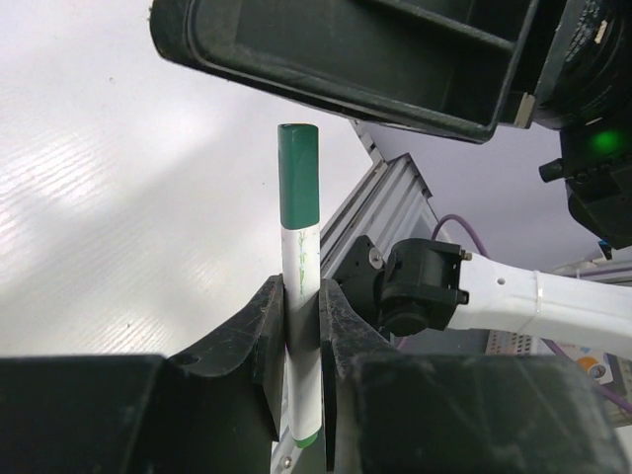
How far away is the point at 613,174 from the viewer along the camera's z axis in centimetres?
18.3

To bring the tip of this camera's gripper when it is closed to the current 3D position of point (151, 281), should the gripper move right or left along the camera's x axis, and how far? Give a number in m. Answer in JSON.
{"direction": "left", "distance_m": 0.128}

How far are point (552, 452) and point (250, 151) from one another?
1.350 ft

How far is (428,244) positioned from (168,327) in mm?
245

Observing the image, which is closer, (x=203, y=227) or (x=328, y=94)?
(x=328, y=94)

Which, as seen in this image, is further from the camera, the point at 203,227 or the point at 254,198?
the point at 254,198

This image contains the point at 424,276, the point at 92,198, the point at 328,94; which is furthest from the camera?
the point at 424,276

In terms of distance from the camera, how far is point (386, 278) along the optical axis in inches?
14.91

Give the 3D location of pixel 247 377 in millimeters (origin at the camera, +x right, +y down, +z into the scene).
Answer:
(-12, 23, 67)

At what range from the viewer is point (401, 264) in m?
0.37

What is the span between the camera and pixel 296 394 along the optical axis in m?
0.14

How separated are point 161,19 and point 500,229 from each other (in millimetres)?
671

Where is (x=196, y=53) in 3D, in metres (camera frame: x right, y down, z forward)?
(-0.025, -0.038, 0.077)

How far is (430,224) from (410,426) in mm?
663

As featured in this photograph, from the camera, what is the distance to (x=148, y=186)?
12.72 inches

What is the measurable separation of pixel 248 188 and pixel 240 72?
323 millimetres

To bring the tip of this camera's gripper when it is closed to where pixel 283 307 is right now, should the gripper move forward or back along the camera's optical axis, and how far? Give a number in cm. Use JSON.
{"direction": "back", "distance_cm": 2.5}

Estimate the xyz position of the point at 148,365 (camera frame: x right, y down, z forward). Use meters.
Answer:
(-0.016, 0.012, 0.037)

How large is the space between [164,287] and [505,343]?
59.8 cm

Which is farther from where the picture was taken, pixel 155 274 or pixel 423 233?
pixel 423 233

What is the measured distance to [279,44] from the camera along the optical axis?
3.28 inches

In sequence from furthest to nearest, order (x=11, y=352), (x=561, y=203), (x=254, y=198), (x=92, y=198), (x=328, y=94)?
(x=561, y=203)
(x=254, y=198)
(x=92, y=198)
(x=11, y=352)
(x=328, y=94)

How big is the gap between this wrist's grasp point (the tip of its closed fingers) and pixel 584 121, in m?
0.16

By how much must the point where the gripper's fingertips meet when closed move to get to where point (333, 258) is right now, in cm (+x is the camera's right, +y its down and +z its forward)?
(2.3, 0.3, 31.8)

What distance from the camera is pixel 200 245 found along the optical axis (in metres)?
0.35

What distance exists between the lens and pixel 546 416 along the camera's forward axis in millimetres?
30

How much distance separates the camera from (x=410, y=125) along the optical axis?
4.10 inches
